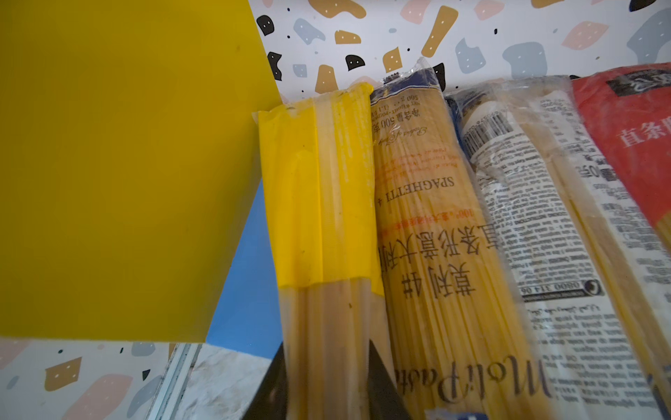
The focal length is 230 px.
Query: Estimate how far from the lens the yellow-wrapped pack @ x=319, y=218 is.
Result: 9.3 centimetres
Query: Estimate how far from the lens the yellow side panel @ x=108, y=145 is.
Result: 8.9 centimetres
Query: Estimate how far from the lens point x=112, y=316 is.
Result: 9.7 centimetres
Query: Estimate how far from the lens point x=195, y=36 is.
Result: 12.3 centimetres
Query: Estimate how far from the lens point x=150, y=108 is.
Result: 10.3 centimetres
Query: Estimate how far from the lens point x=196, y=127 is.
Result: 12.9 centimetres
